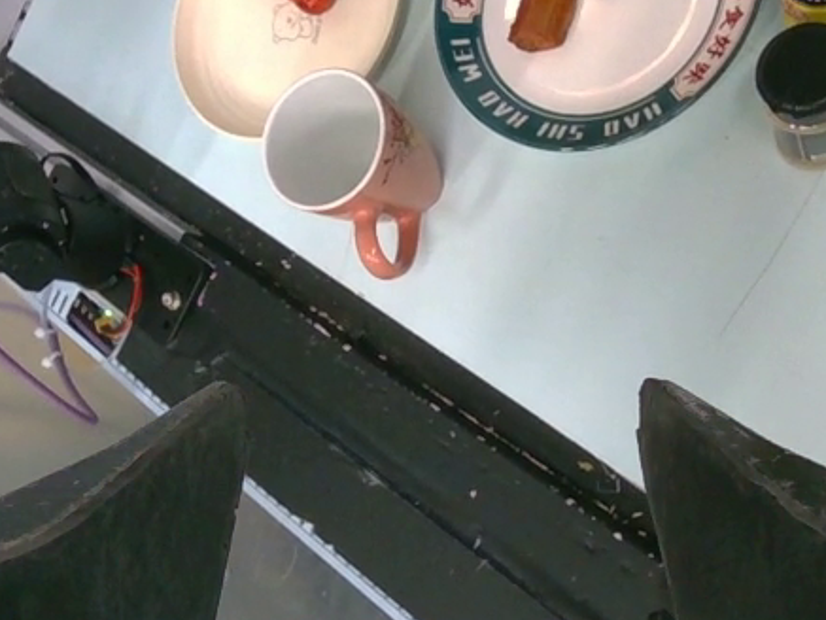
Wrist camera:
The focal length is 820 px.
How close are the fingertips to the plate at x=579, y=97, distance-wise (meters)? 0.378 m
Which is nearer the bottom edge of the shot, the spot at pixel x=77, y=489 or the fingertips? the spot at pixel x=77, y=489
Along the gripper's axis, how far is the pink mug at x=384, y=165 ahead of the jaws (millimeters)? 254 mm
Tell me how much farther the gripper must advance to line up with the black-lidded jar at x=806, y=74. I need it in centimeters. 21.0 cm
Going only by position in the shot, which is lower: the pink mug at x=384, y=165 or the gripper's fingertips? the gripper's fingertips
